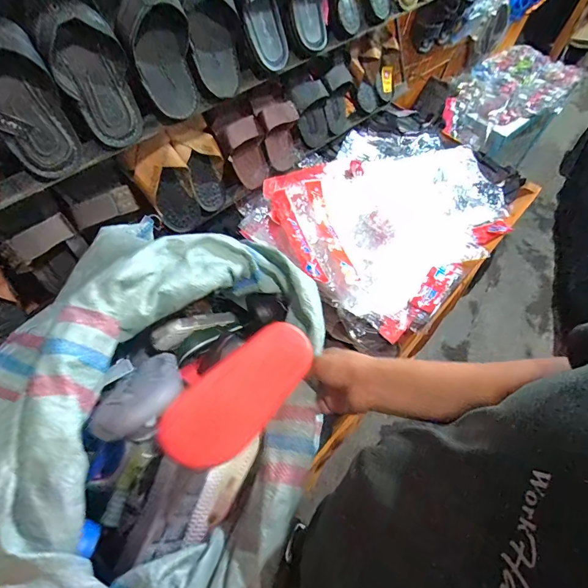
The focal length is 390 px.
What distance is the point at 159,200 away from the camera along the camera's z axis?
738 mm

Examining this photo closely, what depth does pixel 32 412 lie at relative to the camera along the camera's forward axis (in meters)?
0.364

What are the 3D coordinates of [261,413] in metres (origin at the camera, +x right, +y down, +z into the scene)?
(-0.038, 0.142, 0.466)

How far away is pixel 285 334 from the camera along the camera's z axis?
49.1cm

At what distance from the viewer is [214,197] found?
0.829m

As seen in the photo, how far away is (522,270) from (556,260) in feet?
0.848

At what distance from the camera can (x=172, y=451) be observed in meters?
0.418

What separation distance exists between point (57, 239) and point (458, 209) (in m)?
0.903

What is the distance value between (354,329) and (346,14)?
651 millimetres

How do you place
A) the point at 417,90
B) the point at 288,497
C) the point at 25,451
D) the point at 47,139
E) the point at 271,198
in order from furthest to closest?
the point at 417,90 > the point at 271,198 > the point at 47,139 > the point at 288,497 > the point at 25,451

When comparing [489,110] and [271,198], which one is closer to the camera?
[271,198]

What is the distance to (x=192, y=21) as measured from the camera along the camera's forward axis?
0.599 meters

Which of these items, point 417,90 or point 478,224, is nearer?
point 478,224

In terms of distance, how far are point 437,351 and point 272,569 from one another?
1431mm

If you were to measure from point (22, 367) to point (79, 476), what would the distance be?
18.8 centimetres

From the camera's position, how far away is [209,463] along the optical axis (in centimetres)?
42.6

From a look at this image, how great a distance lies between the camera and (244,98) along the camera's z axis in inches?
31.09

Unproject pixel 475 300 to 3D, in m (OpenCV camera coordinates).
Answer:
(0.835, 0.029, 1.805)

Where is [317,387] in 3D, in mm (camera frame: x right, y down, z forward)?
(33, 133, 555)

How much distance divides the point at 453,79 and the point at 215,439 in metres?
1.758

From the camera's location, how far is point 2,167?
574 millimetres

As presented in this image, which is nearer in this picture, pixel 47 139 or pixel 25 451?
pixel 25 451

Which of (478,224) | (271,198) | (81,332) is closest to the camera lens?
(81,332)
